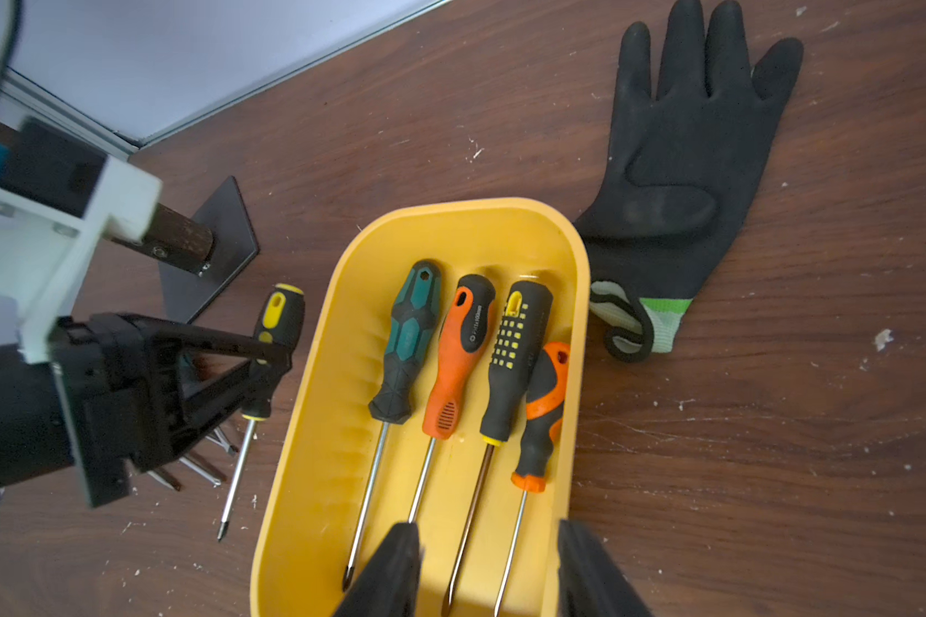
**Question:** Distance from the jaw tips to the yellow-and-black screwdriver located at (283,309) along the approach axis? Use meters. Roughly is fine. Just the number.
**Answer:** 0.16

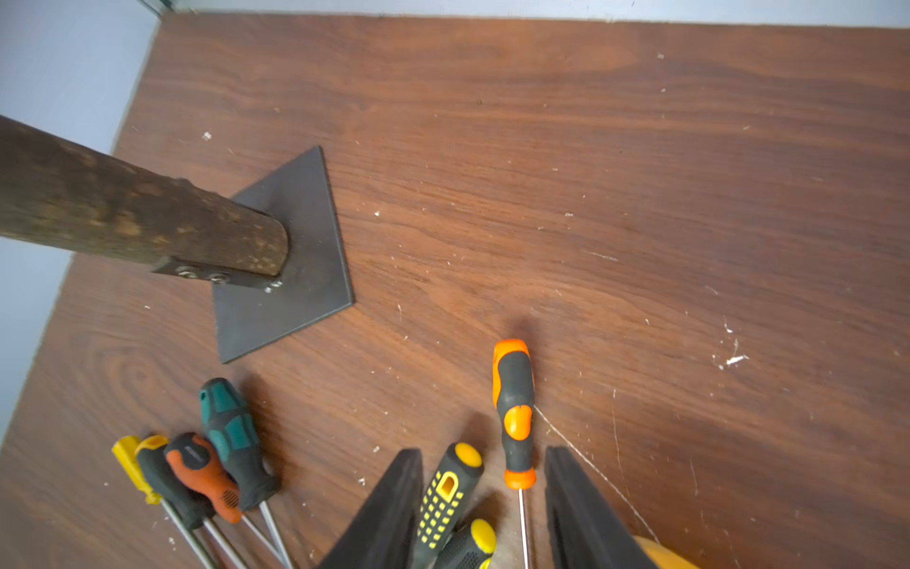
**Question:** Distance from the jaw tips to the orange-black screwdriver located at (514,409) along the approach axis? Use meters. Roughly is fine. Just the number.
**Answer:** 0.08

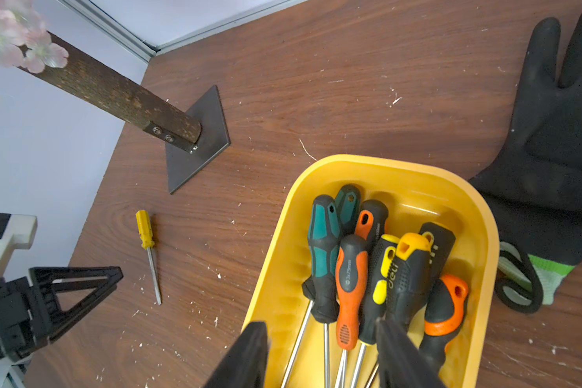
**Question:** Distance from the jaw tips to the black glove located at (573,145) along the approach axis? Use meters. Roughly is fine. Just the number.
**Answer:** 0.13

